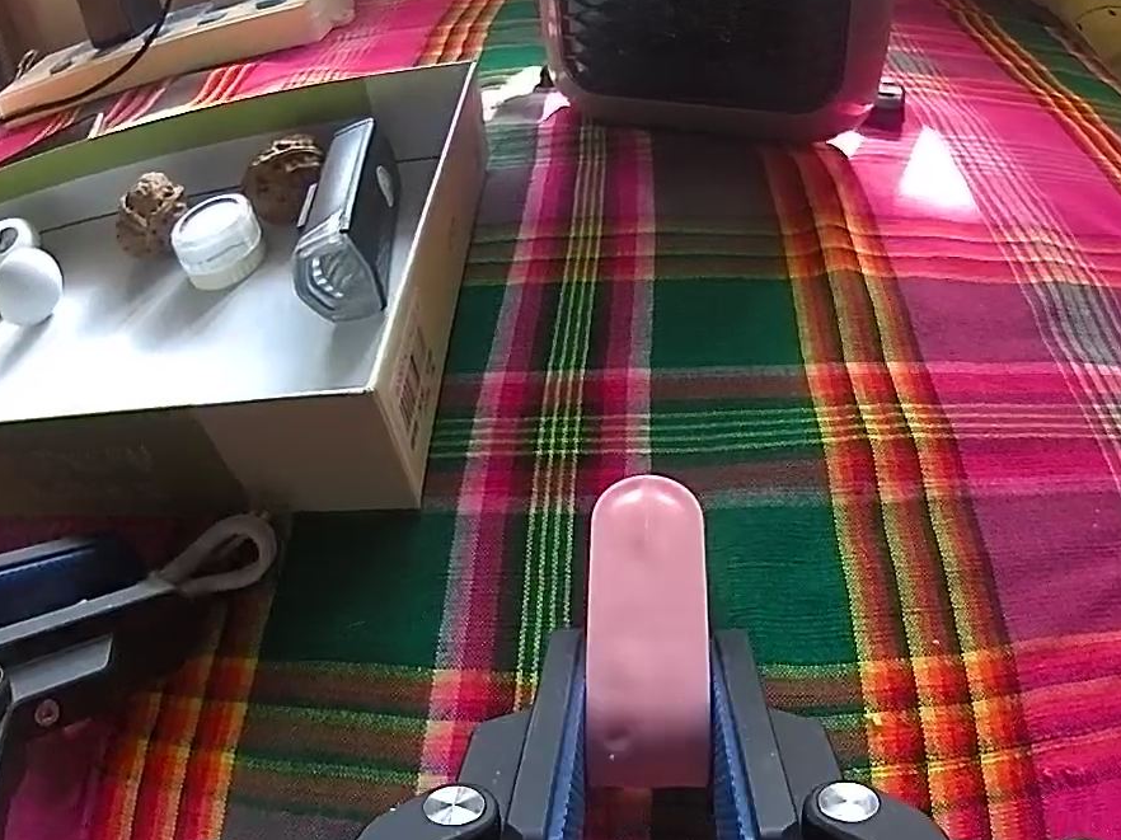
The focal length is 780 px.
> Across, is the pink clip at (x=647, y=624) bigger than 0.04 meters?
no
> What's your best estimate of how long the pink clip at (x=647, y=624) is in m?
0.048 meters
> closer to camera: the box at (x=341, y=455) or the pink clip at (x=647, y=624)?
the pink clip
